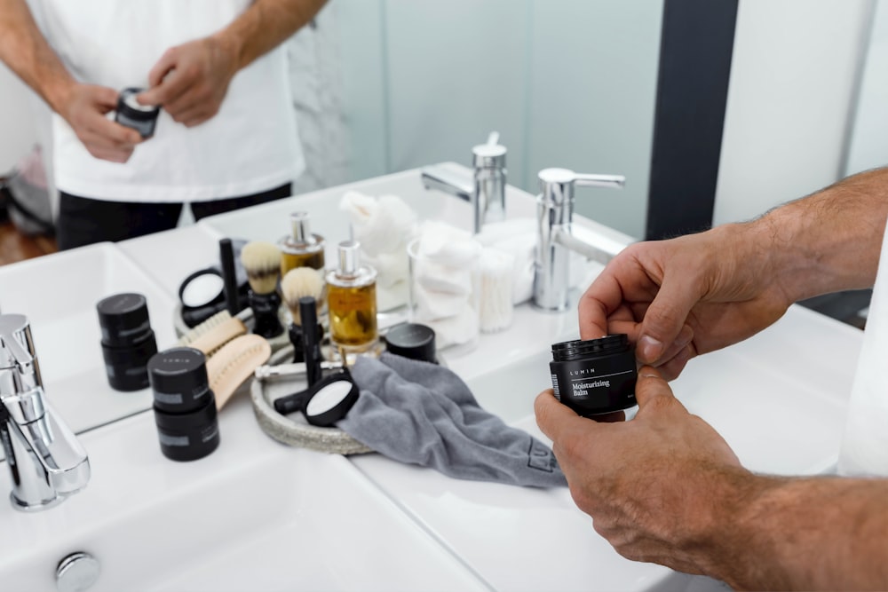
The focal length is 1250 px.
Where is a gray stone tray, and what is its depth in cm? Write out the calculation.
Location: (296, 420)
Edges: (253, 380), (359, 453)
Apparent size = sqrt((359 - 253)^2 + (453 - 380)^2) = 129 px
Real size: about 12.2 cm
Depth = focal length * real size / apparent size = 1250 * 12.2 / 129 = 118.2 cm
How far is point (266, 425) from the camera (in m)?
1.193
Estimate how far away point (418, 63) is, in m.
1.407
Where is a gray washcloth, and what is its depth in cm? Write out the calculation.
Location: (441, 426)
Edges: (352, 378), (566, 483)
Apparent size = sqrt((566 - 352)^2 + (483 - 378)^2) = 238 px
Real size: about 22.0 cm
Depth = focal length * real size / apparent size = 1250 * 22.0 / 238 = 115.5 cm
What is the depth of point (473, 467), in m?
1.141
